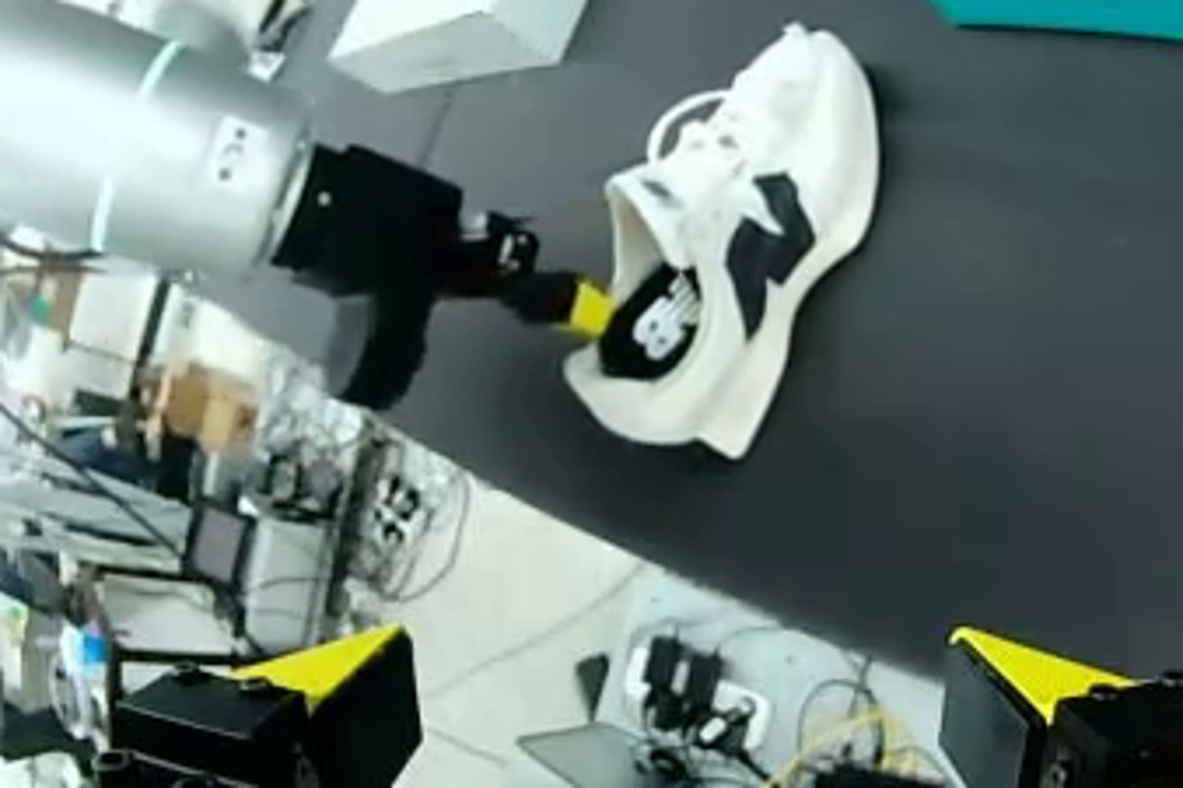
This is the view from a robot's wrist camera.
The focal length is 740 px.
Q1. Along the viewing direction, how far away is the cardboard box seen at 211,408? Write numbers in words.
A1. Ninety-five inches.

